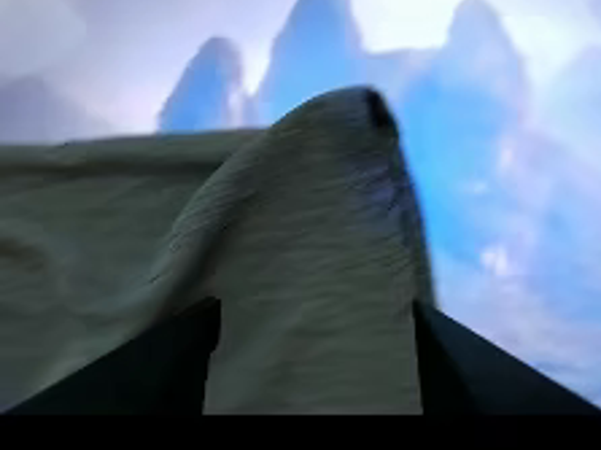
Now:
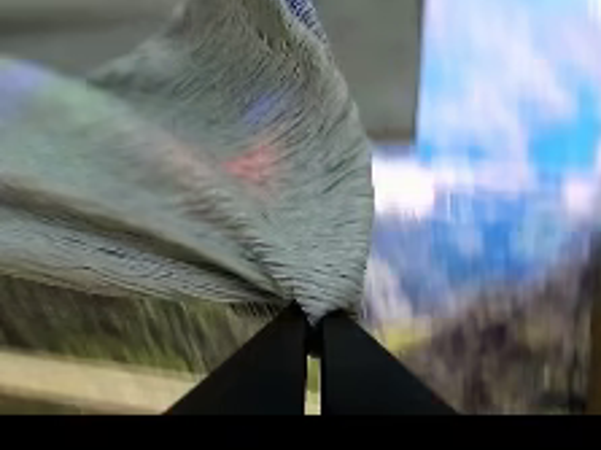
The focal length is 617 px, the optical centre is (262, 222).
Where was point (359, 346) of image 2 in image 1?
on the gripper
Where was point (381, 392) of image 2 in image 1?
on the gripper
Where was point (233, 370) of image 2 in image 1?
on the gripper
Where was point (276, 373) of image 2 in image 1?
on the gripper
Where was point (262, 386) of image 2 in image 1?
on the gripper
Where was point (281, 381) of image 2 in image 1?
on the gripper
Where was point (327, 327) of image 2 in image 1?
on the gripper
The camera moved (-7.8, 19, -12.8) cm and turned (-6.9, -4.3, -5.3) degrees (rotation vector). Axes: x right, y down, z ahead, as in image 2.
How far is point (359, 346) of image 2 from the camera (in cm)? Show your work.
In image 1: it moves with the camera, so can't triangulate
Depth ≈ 13.2 cm
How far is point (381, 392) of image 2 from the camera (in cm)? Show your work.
In image 1: it moves with the camera, so can't triangulate
Depth ≈ 11.1 cm
